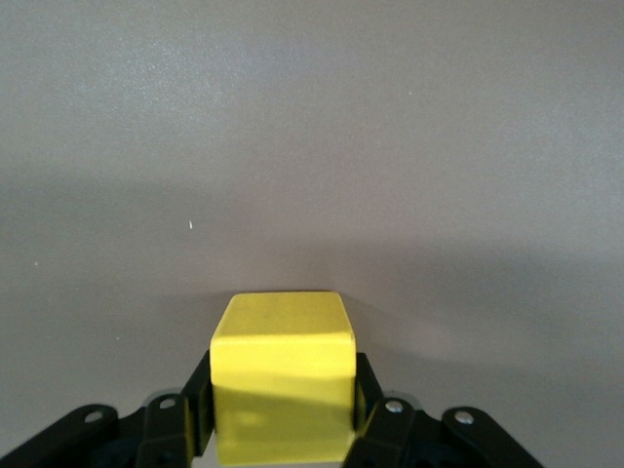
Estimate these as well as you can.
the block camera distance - 12.7 centimeters
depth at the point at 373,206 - 16.9 centimeters
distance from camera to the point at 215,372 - 12.6 centimeters
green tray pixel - green tray not visible
